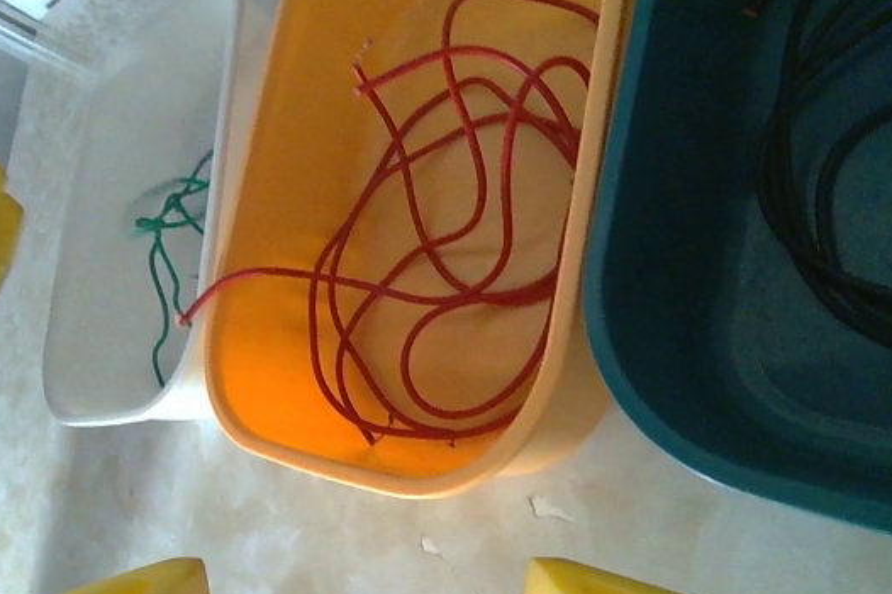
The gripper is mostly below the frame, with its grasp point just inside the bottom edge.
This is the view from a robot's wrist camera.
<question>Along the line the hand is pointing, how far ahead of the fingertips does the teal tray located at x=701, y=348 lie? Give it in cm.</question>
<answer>10.8 cm</answer>
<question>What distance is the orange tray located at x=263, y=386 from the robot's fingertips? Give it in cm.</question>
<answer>19.4 cm</answer>
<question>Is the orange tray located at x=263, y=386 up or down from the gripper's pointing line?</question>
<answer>down</answer>
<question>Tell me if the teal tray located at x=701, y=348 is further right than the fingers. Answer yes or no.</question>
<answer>yes</answer>
